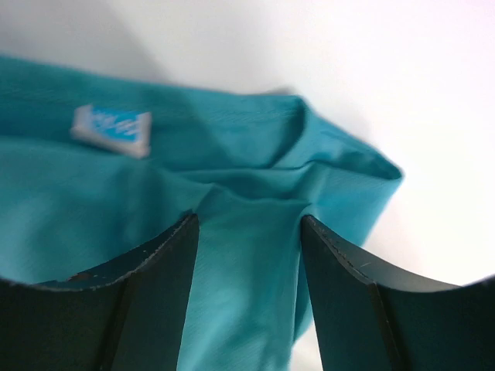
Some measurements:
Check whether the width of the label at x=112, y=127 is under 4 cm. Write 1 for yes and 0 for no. 1
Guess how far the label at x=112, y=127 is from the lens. Approximately 12.5 cm.
